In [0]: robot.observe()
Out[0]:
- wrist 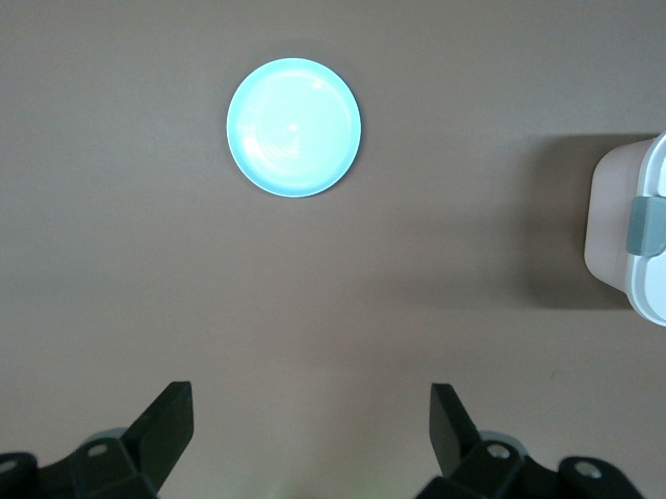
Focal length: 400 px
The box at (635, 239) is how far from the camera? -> 17.6 in
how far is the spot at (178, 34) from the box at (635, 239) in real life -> 24.8 in
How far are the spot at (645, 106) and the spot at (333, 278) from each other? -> 19.8 in
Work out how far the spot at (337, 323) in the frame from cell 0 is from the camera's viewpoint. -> 24.6 in
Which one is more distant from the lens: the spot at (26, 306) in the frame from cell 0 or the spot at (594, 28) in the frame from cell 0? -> The spot at (26, 306) in the frame from cell 0
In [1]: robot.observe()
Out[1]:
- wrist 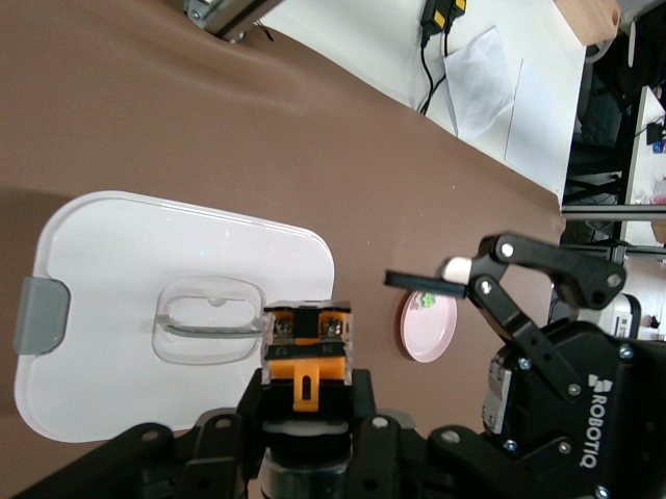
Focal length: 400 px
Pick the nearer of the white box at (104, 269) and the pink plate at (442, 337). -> The white box
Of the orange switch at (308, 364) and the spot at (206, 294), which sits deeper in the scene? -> The spot at (206, 294)
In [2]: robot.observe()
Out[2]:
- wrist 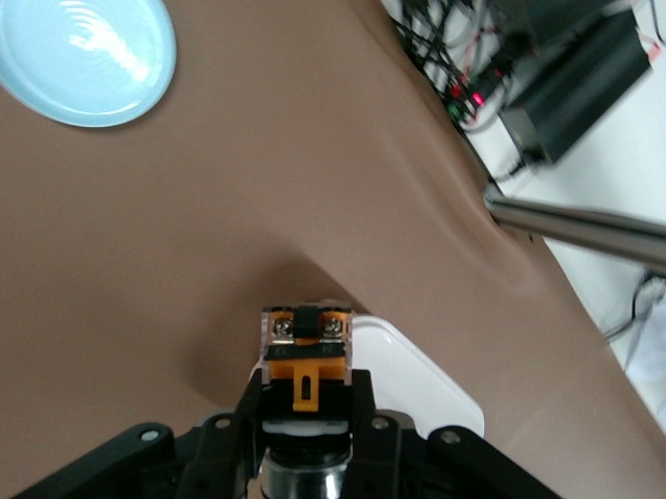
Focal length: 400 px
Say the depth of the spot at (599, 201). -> 30.4 in
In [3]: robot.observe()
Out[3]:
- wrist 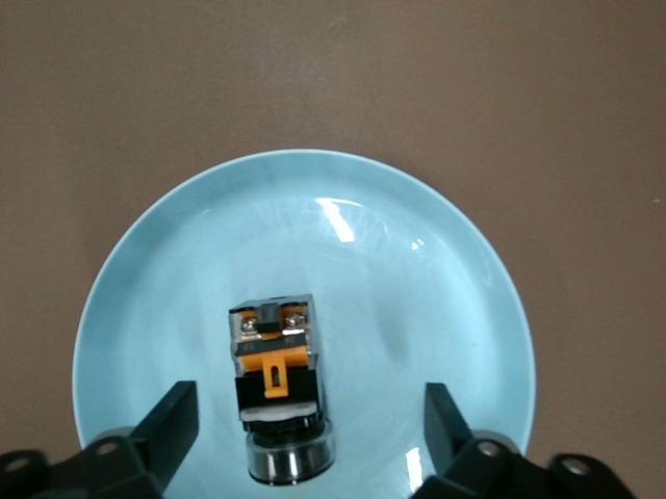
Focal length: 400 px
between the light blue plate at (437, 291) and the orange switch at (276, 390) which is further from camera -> The light blue plate
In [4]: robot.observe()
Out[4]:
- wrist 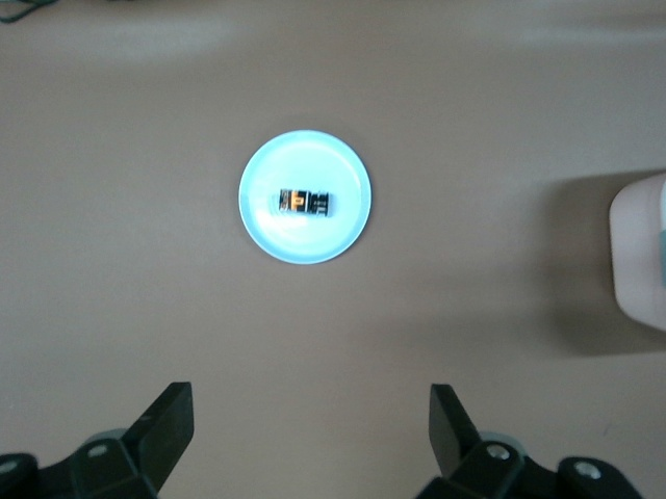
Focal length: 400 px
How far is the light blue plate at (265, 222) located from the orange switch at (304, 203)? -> 2.8 in
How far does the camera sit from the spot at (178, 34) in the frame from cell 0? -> 21.7 in
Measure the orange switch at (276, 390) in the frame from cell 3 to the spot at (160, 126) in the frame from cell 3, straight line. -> 5.1 in
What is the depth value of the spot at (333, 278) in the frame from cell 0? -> 24.1 in
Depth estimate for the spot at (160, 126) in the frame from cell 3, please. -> 7.3 in
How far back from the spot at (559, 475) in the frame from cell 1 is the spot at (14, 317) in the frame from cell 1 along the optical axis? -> 9.9 in
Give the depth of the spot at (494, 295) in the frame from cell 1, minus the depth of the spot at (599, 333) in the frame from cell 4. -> -15.1 in
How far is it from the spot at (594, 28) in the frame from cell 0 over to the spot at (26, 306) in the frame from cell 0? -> 36.4 in
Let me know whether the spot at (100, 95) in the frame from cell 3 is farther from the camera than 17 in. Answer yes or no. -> No
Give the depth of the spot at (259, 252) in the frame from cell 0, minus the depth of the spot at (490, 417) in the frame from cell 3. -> 17.1 in
